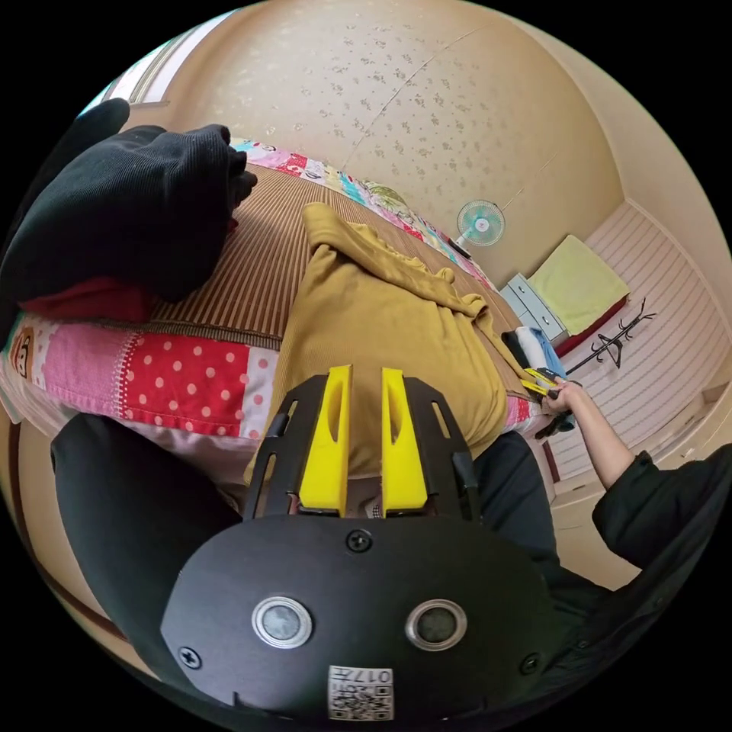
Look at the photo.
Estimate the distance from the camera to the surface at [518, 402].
22.1 inches.
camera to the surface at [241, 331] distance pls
8.1 inches.
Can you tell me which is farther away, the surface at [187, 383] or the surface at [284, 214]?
The surface at [284, 214].
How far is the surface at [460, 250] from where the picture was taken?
66.8 inches.
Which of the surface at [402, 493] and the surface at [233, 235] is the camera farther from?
The surface at [233, 235].
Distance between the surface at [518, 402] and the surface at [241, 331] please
27.8 inches.
